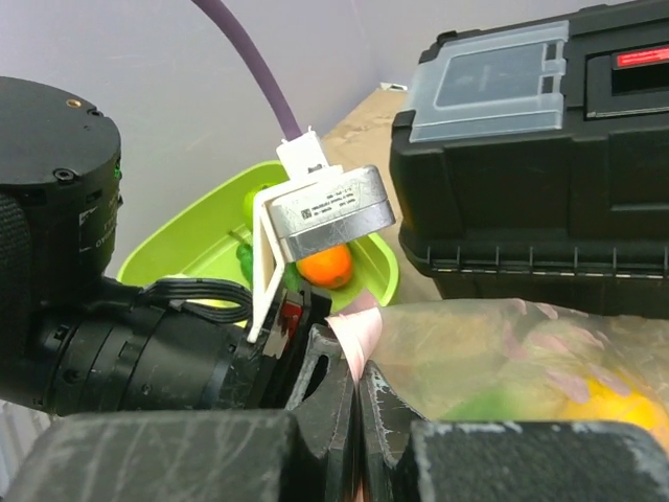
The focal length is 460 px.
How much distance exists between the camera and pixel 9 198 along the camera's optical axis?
120 mm

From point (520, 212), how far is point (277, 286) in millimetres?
221

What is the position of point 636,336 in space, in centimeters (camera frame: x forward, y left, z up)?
(37.4, -26.1, -7.4)

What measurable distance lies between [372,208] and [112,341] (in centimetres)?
10.6

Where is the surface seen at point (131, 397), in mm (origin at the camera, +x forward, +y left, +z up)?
(166, 73, -53)

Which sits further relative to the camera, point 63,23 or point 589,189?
point 63,23

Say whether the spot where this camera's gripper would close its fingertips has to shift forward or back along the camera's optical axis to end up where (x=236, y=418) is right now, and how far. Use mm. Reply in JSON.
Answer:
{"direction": "back", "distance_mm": 111}

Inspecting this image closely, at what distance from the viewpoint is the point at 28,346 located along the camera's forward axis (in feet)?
0.529

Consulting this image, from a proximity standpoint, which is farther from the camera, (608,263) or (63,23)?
(63,23)

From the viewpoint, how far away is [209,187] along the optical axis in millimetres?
716

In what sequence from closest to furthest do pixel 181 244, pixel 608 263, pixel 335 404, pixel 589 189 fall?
pixel 335 404 → pixel 589 189 → pixel 608 263 → pixel 181 244

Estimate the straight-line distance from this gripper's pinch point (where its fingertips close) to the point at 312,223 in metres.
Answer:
0.053

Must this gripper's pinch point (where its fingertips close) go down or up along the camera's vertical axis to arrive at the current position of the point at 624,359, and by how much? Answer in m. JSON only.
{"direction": "down", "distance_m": 0.053}

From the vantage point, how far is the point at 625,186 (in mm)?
274

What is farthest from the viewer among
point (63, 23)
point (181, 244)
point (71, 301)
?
point (181, 244)

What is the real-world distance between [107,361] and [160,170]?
54.2 cm

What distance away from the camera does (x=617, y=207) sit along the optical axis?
0.935 ft

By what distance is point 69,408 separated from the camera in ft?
0.551

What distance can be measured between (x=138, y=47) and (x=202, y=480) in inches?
26.17

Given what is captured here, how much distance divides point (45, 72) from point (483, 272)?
1.752 feet

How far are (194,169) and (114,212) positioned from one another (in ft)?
1.851

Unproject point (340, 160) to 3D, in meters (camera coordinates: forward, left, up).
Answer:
(0.723, -0.010, 0.143)

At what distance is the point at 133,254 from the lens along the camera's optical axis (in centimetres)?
61.7

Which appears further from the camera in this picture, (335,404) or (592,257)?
(592,257)

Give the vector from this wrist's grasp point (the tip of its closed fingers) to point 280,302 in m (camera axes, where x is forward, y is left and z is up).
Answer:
(0.027, 0.027, 0.018)

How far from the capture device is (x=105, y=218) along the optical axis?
147 millimetres

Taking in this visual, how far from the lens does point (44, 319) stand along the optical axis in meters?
0.163
